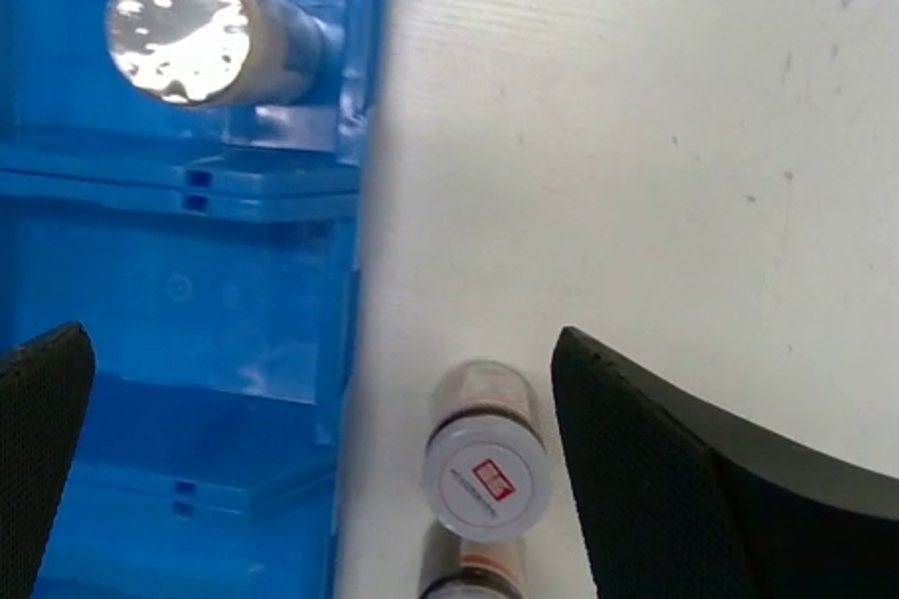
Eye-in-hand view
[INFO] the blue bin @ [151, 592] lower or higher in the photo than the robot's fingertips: lower
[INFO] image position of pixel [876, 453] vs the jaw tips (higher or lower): lower
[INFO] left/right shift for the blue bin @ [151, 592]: 13.0 cm left
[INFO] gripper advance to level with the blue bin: 7.0 cm
